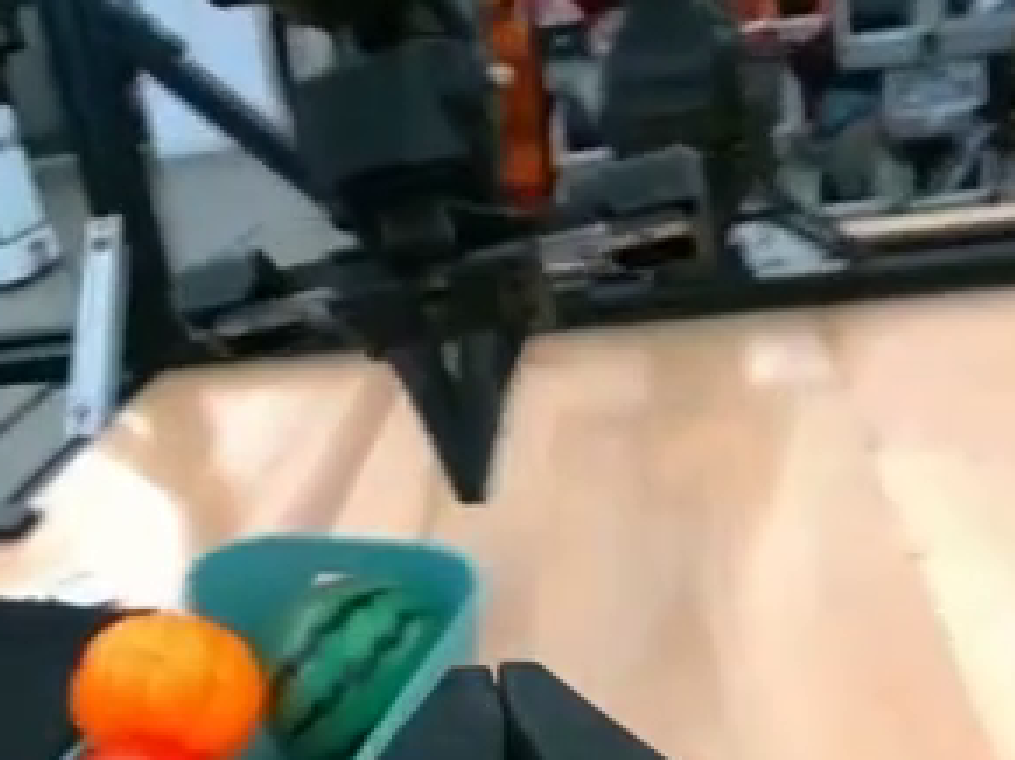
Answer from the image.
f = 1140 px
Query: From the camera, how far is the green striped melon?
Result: I'd say 32.6 centimetres.
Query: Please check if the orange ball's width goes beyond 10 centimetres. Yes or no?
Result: No.
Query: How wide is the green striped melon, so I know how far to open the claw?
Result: I'd say 3.6 centimetres.
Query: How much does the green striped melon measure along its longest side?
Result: That's around 5.7 centimetres.
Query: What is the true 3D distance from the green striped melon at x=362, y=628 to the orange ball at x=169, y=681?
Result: My estimate is 5.8 centimetres.
